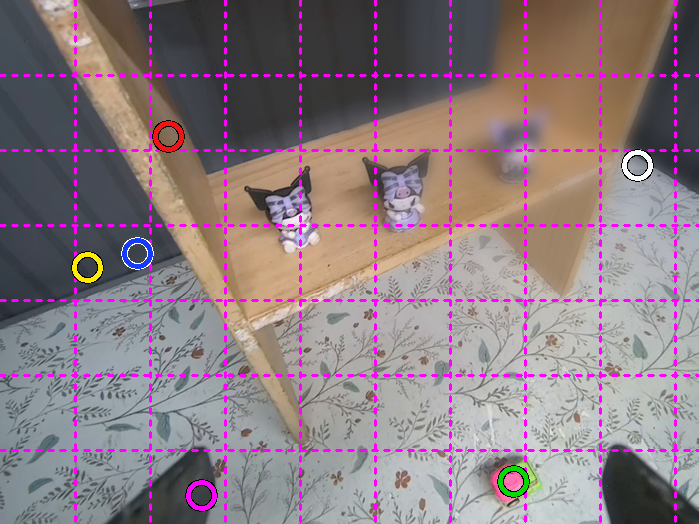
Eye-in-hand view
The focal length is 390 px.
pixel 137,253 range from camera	69.1cm
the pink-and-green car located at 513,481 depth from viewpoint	36.1cm
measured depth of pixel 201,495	9.8cm
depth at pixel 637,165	66.0cm
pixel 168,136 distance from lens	26.7cm
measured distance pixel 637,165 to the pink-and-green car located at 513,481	61.0cm
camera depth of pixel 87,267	67.5cm
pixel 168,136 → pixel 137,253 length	48.1cm
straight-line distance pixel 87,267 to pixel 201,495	68.3cm
